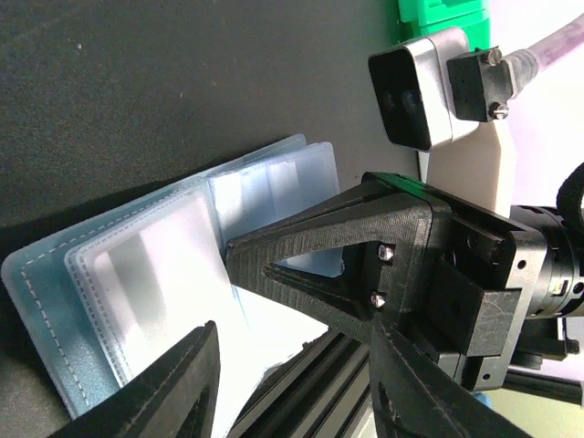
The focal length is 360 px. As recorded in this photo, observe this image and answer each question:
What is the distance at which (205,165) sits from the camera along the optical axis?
0.148 metres

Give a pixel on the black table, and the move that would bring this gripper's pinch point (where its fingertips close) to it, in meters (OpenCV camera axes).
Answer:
(137, 92), offset (-0.054, -0.077, 0.025)

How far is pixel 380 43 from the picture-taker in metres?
0.335

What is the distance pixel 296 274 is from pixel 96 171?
8.6cm

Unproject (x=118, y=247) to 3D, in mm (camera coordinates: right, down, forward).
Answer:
(-50, 8, 102)

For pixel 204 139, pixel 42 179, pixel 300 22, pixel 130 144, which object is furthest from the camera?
pixel 300 22

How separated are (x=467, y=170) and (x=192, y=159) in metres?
0.112

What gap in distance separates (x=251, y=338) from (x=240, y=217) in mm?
54

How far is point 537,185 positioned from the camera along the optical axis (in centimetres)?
61.5

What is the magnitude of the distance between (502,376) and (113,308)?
0.440 feet

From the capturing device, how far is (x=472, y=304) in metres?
0.122

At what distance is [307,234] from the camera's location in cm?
13.9

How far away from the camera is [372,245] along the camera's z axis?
5.86 inches

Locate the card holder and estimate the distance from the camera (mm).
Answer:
(137,284), 108 mm

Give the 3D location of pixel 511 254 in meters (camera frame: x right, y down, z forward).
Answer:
(0.071, 0.011, 0.115)

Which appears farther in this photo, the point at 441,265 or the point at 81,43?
the point at 441,265

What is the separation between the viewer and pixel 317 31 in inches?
9.01

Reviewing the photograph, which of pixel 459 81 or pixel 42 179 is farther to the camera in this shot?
pixel 459 81

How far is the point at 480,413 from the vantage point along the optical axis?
0.054 meters
